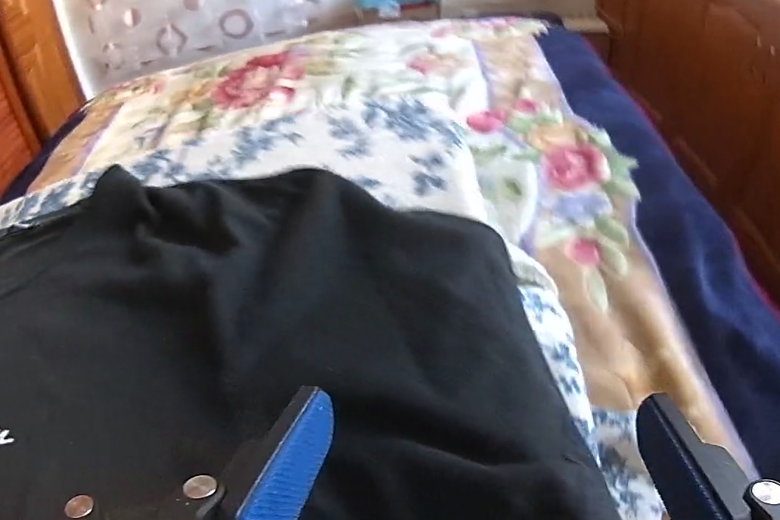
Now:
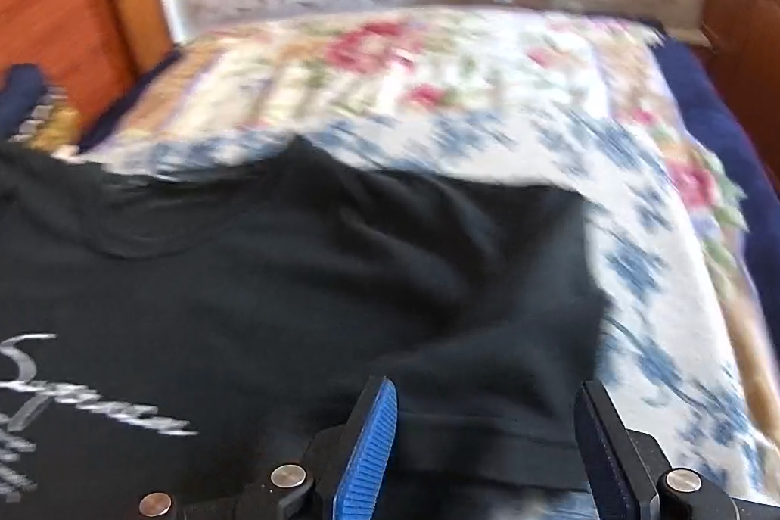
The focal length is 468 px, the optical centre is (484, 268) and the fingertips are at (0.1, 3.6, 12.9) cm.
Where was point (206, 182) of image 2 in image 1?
[49, 223]
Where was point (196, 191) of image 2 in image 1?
[43, 232]
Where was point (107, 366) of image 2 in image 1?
out of view
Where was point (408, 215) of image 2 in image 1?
[185, 221]
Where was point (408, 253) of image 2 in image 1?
[193, 257]
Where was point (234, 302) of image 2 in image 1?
[54, 324]
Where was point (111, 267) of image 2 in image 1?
out of view
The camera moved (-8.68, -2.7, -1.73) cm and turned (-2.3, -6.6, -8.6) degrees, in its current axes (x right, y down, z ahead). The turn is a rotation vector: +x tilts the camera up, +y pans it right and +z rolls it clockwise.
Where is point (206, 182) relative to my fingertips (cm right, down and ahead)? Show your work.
In image 1: (49, 223)
Lens distortion: too large to triangulate
Depth by eye ≈ 27.6 cm
Right of the camera ≈ -19.1 cm
Down from the camera ≈ -5.9 cm
Offset = (right, down, depth) - fingertips = (-19.1, -5.9, 27.6) - (0.1, 3.6, 12.9) = (-19.2, -9.5, 14.7) cm
Would the fingertips close on that exact spot? no
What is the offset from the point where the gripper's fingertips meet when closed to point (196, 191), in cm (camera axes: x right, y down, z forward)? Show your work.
In image 1: (43, 232)
Lens distortion: too large to triangulate
Depth by eye ≈ 27.0 cm
Right of the camera ≈ -19.5 cm
Down from the camera ≈ -5.2 cm
Offset = (right, down, depth) - fingertips = (-19.5, -5.2, 27.0) - (0.1, 3.6, 12.9) = (-19.6, -8.8, 14.1) cm
Would the fingertips close on that exact spot? no
